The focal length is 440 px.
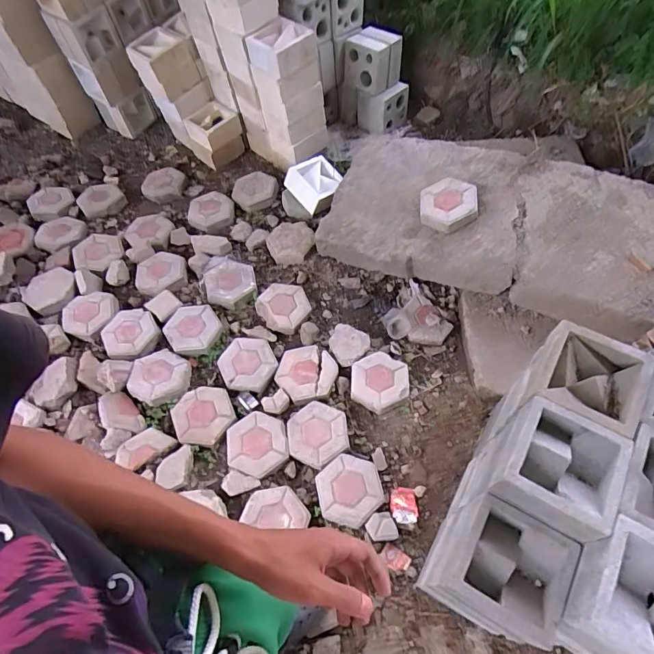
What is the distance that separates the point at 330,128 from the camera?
2241 millimetres

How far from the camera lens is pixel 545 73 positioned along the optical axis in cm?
186.7

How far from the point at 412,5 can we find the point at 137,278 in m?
1.996

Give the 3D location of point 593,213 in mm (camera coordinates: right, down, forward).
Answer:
(906, -385, 1496)

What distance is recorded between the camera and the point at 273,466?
4.580 feet

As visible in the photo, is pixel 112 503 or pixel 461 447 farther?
pixel 461 447

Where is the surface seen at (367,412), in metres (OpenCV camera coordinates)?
(0.138, 0.291, 1.490)

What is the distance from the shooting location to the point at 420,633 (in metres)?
1.188

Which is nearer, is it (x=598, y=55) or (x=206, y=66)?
(x=598, y=55)

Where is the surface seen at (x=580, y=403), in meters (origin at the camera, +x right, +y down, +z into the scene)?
(0.519, 0.158, 0.901)

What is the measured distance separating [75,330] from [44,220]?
598 millimetres

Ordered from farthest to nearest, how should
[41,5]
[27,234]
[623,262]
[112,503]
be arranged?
[27,234] > [41,5] > [623,262] > [112,503]

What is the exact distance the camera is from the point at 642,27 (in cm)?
158.4

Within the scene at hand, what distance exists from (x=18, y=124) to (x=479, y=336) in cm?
236.4

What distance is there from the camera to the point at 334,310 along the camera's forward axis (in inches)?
67.27

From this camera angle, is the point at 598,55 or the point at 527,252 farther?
the point at 598,55

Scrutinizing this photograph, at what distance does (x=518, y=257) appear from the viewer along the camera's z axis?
56.76 inches

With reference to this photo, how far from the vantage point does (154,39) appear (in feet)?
5.899

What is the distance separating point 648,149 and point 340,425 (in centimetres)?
158.2

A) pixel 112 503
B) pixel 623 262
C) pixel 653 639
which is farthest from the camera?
pixel 623 262

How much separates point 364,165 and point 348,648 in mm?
1629

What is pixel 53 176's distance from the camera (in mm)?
2027

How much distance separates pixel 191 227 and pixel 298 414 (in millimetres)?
1000
